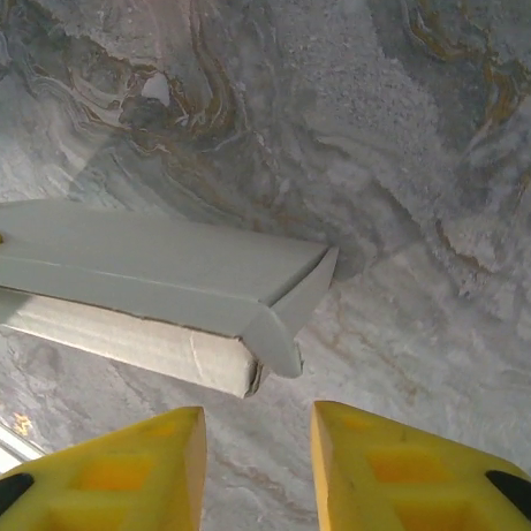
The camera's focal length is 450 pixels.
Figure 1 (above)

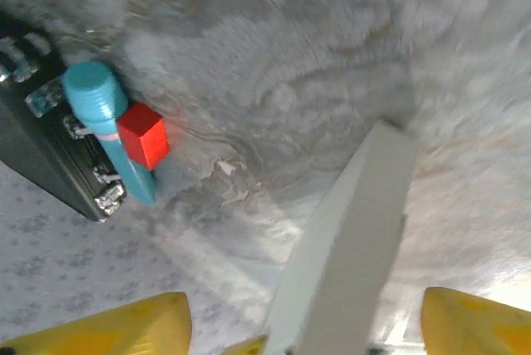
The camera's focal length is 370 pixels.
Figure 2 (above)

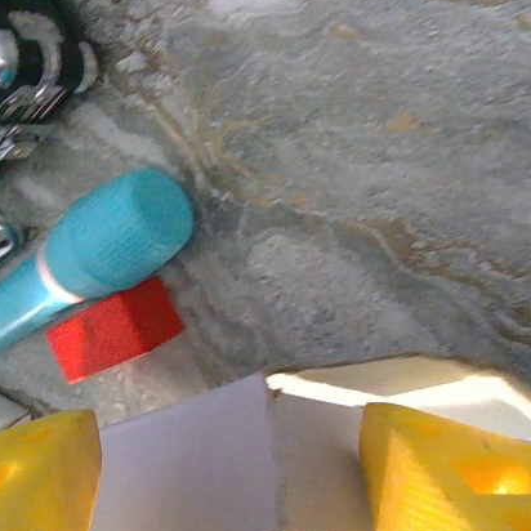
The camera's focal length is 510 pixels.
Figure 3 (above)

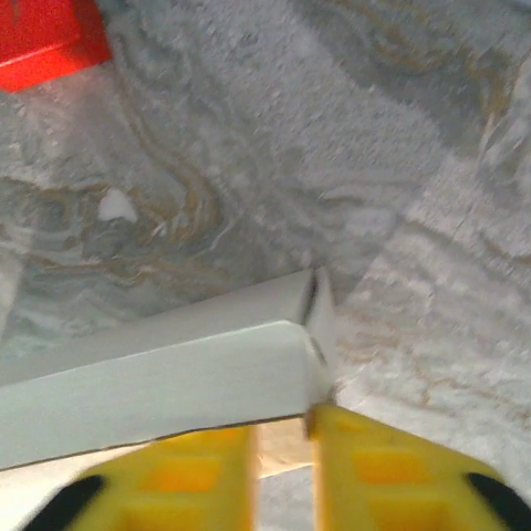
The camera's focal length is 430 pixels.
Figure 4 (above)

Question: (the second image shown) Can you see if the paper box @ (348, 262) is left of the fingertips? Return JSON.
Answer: {"result": false}

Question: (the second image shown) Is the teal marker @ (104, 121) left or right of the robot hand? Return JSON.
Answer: {"result": "left"}

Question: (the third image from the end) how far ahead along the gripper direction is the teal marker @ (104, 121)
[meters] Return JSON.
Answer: {"result_m": 0.244}

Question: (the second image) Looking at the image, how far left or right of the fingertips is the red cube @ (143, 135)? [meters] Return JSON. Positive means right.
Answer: {"right_m": -0.143}

